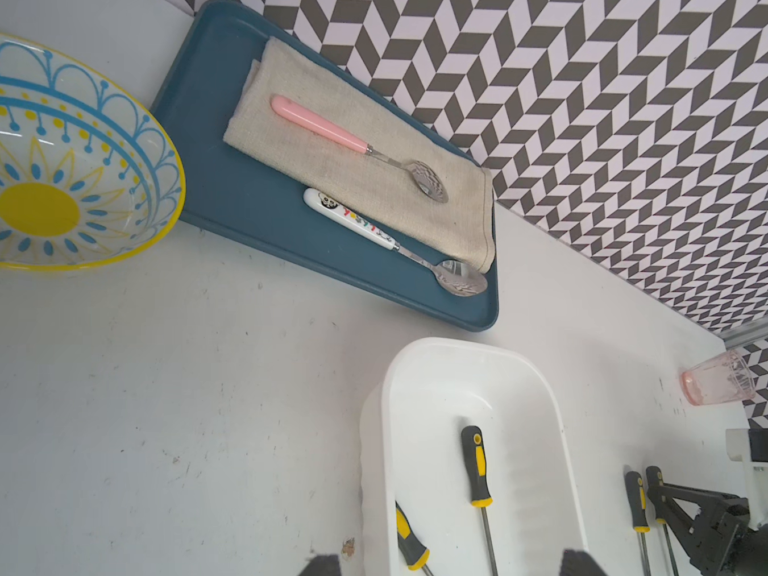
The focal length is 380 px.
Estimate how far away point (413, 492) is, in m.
0.301
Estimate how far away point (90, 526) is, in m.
0.195
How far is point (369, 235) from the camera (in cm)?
34.9
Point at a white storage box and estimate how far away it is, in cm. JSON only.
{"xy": [451, 384], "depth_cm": 34.8}
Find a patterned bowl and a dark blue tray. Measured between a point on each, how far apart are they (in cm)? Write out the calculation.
Patterned bowl: pixel (15, 164), depth ~ 21.9 cm
Dark blue tray: pixel (243, 199), depth ~ 29.9 cm
Offset in the image plane ~ 9.4 cm
Depth offset = 29.9 - 21.9 = 8.0 cm
Distance = sqrt(offset in the image plane**2 + depth offset**2) = sqrt(9.4**2 + 8.0**2) = 12.3 cm
